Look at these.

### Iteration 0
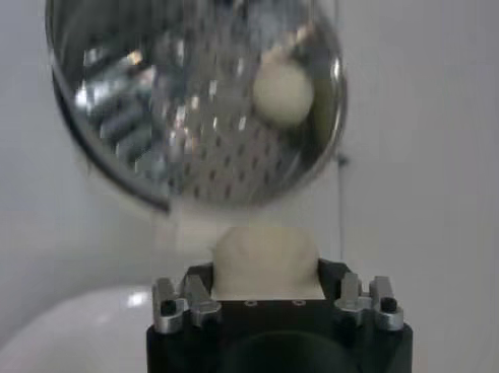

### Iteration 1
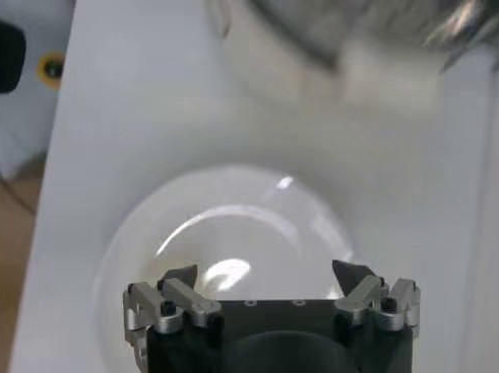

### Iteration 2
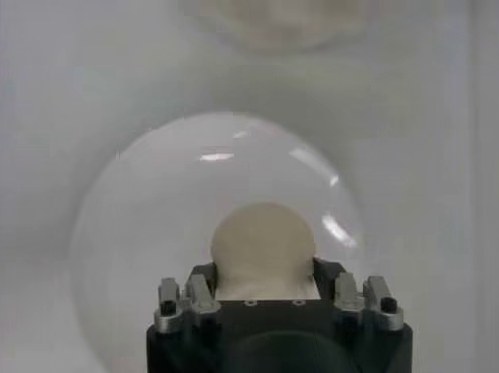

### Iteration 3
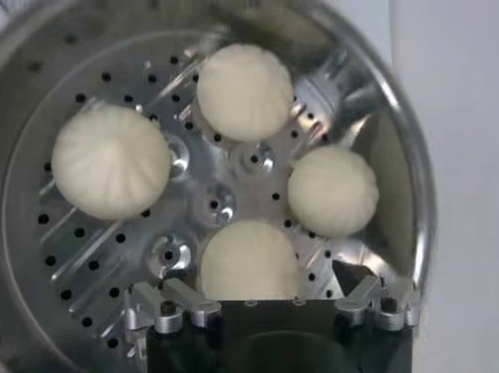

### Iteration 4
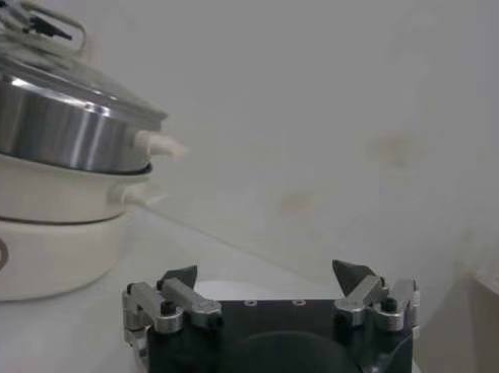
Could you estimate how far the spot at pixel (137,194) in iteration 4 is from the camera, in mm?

355

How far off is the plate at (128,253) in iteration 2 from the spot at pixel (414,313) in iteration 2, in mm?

366

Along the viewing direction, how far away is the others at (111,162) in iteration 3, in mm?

202

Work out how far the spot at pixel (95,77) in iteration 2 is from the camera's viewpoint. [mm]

350

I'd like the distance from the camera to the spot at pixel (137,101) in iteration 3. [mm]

259

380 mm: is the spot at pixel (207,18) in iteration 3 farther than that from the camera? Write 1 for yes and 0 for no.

0

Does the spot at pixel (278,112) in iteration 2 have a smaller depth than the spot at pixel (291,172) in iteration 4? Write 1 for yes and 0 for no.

1

